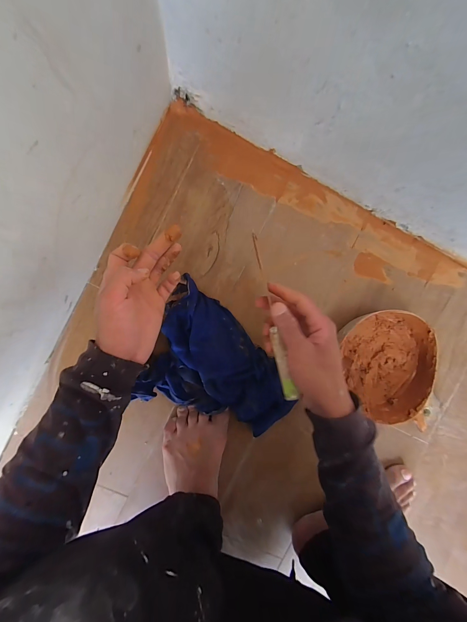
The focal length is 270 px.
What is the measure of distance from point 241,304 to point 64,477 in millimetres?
303

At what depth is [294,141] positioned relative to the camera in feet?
1.209

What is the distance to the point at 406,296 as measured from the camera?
0.469m

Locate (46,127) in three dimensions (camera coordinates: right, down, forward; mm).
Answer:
(-154, -151, 220)

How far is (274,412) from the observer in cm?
44.9

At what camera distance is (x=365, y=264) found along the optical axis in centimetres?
46.1

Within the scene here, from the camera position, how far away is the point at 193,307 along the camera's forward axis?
1.337 feet

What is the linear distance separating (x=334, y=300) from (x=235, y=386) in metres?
0.223

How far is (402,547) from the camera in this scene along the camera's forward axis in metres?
0.280

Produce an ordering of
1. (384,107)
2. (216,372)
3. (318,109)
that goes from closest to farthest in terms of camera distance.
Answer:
(384,107), (318,109), (216,372)

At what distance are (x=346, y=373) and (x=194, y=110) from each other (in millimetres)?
485

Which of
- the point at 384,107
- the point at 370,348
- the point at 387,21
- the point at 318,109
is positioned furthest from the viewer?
the point at 370,348

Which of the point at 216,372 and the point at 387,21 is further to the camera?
the point at 216,372

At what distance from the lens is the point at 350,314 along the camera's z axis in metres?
0.474

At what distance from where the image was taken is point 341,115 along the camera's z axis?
0.960 ft

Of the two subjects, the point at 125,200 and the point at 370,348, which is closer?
the point at 125,200

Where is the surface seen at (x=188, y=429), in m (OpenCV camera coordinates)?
(-0.072, 0.190, 0.444)

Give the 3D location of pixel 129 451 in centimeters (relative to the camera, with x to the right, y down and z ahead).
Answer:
(-17.4, 23.6, 46.8)

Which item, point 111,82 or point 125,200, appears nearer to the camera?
point 111,82

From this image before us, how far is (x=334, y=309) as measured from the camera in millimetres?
469

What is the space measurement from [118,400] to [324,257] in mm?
370

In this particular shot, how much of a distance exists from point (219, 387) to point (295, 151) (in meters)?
0.366

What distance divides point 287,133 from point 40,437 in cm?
45.1
